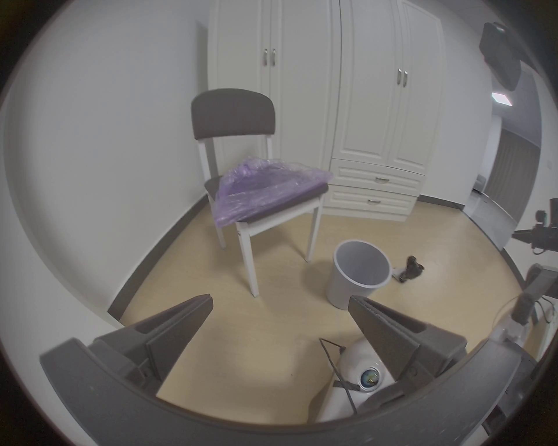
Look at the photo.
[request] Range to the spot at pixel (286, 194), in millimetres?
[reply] Roughly 390 mm from the viewpoint.
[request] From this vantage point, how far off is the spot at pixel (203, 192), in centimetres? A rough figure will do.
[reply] 122 cm from the camera.
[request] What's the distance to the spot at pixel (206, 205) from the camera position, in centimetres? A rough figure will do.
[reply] Its depth is about 128 cm.
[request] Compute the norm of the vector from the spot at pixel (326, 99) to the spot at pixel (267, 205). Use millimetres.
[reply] Somewhere around 805 mm.
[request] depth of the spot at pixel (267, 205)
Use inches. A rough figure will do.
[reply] The camera is 14 in from the spot at pixel (267, 205).
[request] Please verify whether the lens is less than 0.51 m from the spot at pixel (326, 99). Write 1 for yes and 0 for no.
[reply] 0
